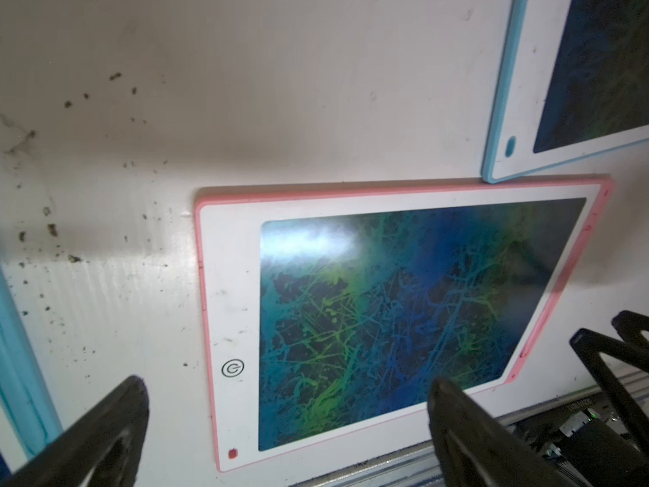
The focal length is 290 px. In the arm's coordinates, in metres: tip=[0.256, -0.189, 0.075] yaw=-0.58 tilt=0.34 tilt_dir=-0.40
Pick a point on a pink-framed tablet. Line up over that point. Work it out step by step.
Pink-framed tablet: at (370, 288)
Going straight down, the gripper lands at: (248, 286)
Error right in the image ~ 0.074 m
Error up in the image ~ -0.017 m
Image right, in the arm's axes = (cos(yaw), sin(yaw)) = (cos(-0.58), sin(-0.58)) = (0.836, -0.548)
Image up, in the arm's axes = (-sin(yaw), cos(yaw)) = (0.548, 0.836)
Move = error right * image right + error up * image up = 0.074 * (0.836, -0.548) + (-0.017) * (0.548, 0.836) = (0.053, -0.055) m
Goal = tip + move = (0.256, -0.189) + (0.053, -0.055) = (0.309, -0.244) m
Length of the move = sqrt(0.053**2 + (-0.055)**2) = 0.076 m
Lined up already (within 0.02 m)? 0.076 >= 0.02, so no
